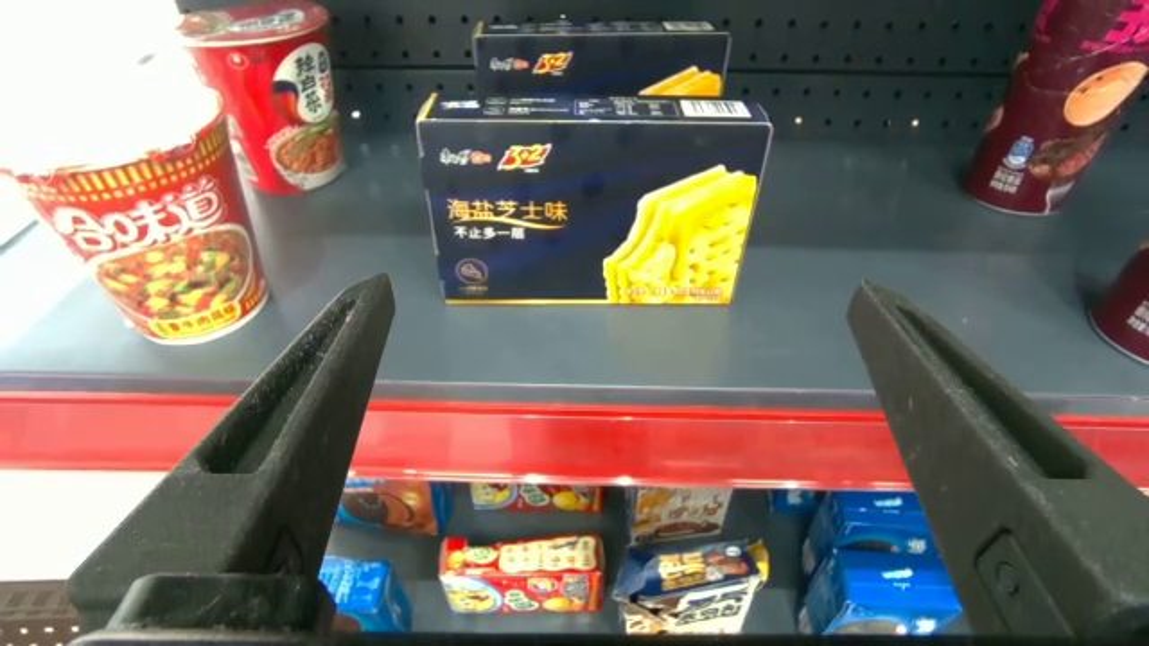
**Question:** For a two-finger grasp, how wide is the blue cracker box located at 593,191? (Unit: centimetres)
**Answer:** about 10.2 centimetres

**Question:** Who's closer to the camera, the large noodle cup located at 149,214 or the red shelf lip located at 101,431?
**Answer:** the large noodle cup

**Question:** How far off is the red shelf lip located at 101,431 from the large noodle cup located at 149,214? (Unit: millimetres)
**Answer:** about 118 millimetres

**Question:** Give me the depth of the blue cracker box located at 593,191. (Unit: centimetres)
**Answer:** about 27.9 centimetres

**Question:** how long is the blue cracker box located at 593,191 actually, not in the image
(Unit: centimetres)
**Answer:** about 15.8 centimetres

